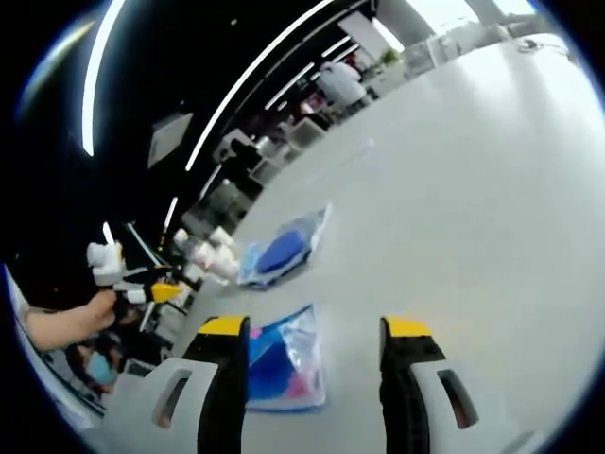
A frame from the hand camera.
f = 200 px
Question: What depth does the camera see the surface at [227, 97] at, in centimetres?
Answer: It's about 317.3 centimetres away.

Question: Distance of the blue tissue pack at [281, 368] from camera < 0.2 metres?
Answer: yes

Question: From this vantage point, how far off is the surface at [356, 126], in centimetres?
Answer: I'd estimate 64.5 centimetres.

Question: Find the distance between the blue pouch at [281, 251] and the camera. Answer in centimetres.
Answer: It's roughly 32.9 centimetres from the lens.

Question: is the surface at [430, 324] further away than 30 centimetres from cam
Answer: no

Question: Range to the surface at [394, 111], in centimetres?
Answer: Depth: 46.4 centimetres.

